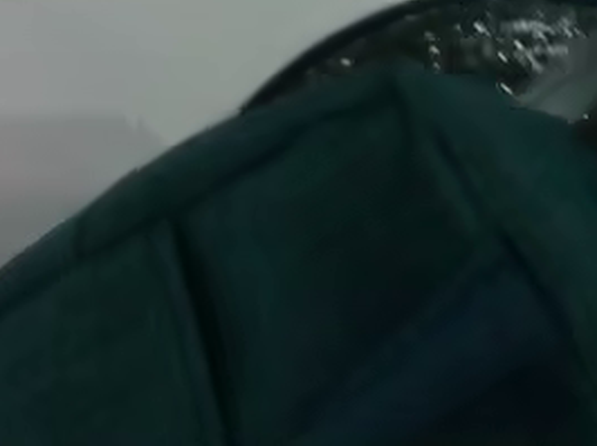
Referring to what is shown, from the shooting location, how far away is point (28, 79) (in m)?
0.382

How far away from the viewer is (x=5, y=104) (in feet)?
1.232

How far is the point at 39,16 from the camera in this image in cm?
39.2

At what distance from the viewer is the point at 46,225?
366 millimetres

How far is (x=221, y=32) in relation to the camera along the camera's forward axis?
421 millimetres

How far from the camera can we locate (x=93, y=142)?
38.4 centimetres

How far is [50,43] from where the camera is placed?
391 millimetres

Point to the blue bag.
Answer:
(447, 426)

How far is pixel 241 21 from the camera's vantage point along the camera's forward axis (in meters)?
0.427
